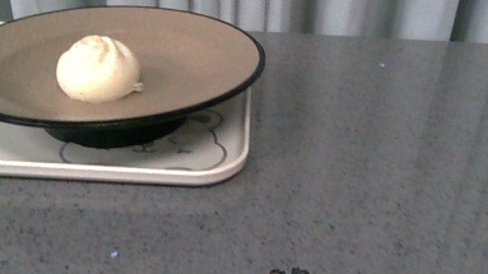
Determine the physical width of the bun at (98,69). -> The bun at (98,69): about 5.7cm.
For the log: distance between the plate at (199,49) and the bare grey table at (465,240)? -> That's roughly 25.3cm.
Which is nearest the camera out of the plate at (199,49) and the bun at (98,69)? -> Closer: the bun
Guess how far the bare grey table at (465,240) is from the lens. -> Around 28.4cm.
